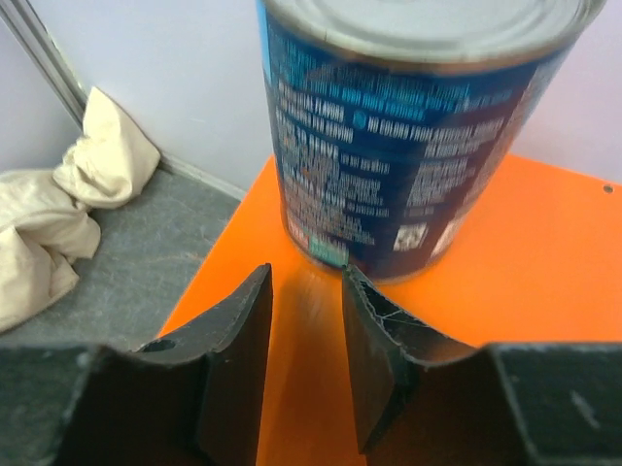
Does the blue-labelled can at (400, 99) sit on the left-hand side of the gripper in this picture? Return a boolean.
False

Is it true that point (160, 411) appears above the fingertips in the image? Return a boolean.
False

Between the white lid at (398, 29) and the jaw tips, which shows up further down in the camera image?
The jaw tips

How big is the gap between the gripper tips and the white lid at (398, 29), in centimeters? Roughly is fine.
9

